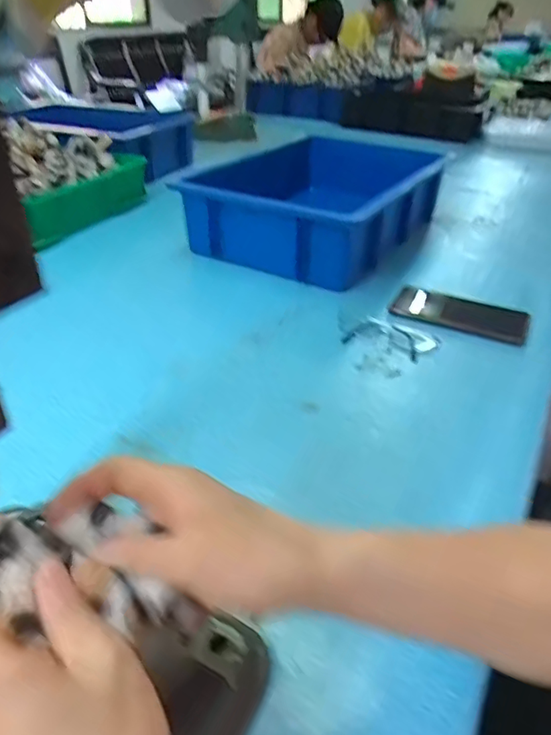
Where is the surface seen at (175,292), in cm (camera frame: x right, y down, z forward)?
(-14.0, -10.6, 75.1)

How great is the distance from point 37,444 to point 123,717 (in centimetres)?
35.6

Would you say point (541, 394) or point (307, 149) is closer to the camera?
point (541, 394)

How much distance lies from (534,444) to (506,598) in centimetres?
33.4

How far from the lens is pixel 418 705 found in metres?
0.301

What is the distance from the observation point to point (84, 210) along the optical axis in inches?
36.24

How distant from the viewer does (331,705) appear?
0.974 feet

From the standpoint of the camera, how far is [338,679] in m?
0.307

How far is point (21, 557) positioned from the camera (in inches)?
8.88

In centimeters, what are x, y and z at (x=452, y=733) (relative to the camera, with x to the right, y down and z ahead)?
(9.6, 20.0, 29.1)

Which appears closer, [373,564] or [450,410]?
[373,564]

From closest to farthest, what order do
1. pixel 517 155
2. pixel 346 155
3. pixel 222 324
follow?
pixel 222 324, pixel 346 155, pixel 517 155

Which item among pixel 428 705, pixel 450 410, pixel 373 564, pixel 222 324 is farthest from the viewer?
pixel 222 324

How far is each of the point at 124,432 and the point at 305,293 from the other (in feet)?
1.097

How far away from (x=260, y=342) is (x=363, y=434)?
0.582 ft

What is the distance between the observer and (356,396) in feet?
1.788

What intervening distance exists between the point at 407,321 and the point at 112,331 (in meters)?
0.372

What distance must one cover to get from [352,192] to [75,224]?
53.1cm

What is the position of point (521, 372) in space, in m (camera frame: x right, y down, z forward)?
(0.282, 0.006, 0.612)

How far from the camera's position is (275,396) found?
54.1 cm

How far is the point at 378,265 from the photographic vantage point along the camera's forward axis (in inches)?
31.10

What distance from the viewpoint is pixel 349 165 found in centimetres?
105.5

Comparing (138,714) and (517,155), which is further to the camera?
(517,155)
